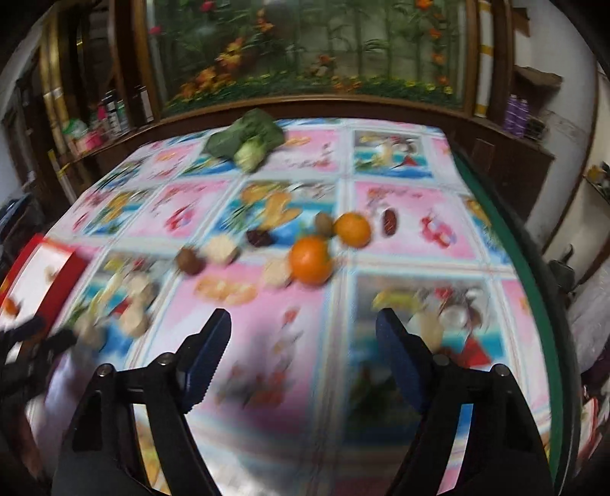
Which is the far one, the surface at (319, 412) or the surface at (306, 160)? Reply in plain English.
It's the surface at (306, 160).
What's the length of the vector from the surface at (223, 82) to the surface at (280, 422)? Reply in plain English.
Straight line: 1.349 m.
Estimate depth: the surface at (223, 82). Reply in plain English.
Roughly 0.947 m.
Hey, which is nearer the camera, the surface at (219, 136) or the surface at (280, 422)? Reply in plain English.
The surface at (280, 422) is nearer.
How far from the camera would you say the surface at (273, 398) is? Reply in plain English.
0.116 m, roughly.
